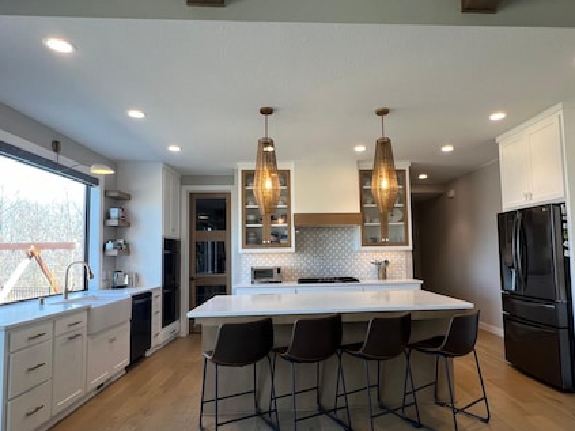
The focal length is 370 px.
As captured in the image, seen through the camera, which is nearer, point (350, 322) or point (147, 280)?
point (350, 322)

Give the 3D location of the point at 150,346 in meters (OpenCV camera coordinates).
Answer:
(-1.73, 1.67, 4.79)

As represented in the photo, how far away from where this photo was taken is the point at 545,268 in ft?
10.7

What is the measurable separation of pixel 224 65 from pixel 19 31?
1.15 m

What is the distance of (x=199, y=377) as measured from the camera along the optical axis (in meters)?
3.88

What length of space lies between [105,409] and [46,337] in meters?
0.87

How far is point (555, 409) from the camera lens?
277 centimetres

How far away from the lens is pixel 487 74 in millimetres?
2637

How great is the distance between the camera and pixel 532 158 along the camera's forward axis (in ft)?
11.7

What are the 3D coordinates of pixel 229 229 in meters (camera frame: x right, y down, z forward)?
(-0.94, 0.23, 6.16)

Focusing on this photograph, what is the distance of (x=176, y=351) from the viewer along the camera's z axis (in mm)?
4963

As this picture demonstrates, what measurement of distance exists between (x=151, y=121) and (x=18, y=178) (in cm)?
130

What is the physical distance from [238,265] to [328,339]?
3.22 meters

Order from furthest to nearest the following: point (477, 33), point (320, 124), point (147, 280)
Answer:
1. point (147, 280)
2. point (320, 124)
3. point (477, 33)

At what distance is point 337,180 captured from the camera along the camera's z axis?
5.20 m

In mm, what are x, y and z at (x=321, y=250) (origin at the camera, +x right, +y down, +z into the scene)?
(529, 540, 5548)

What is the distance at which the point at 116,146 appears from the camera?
179 inches

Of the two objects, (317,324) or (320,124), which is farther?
(320,124)

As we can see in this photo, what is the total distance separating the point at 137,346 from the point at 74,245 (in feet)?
4.57

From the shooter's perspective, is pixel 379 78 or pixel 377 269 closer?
pixel 379 78

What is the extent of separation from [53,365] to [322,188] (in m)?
3.56

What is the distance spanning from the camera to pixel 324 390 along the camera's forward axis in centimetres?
296

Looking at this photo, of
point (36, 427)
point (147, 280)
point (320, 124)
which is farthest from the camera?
point (147, 280)
